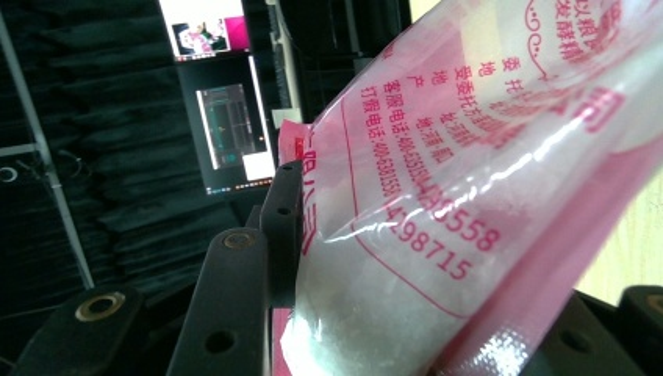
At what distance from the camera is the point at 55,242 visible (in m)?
2.18

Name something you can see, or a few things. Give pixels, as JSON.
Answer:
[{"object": "bag", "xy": [469, 195]}]

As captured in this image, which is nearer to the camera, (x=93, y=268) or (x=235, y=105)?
(x=235, y=105)

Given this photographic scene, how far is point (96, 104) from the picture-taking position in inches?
79.78

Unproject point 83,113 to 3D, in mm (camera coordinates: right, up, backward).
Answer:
(-1490, 445, -2033)

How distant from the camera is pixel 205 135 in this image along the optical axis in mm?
1820

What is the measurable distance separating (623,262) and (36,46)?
270.7cm

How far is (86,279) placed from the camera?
7.308ft

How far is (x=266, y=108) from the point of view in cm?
181.3

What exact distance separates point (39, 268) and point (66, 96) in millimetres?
1140

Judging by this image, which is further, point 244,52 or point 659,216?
point 244,52

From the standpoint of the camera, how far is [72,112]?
2029mm

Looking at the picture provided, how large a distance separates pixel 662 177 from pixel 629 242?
1.98 inches

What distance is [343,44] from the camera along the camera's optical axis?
4.089 ft

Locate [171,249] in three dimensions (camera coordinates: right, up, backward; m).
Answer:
(-1.033, -0.408, -2.199)

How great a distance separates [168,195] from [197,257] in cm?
44.7

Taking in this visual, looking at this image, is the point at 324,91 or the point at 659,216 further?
the point at 324,91

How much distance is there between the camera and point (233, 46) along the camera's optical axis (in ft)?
5.88
